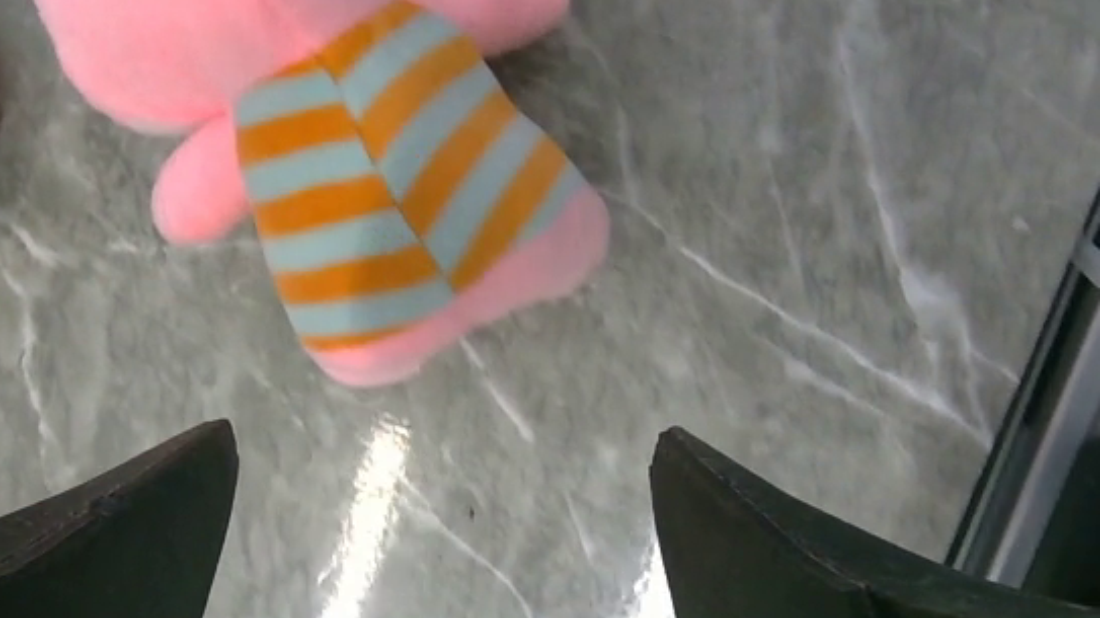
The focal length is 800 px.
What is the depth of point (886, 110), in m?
0.239
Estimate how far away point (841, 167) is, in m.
0.243
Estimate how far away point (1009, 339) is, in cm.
24.3
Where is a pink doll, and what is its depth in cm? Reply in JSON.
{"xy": [256, 9], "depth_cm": 19.1}
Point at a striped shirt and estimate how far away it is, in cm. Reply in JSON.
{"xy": [400, 175], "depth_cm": 18.8}
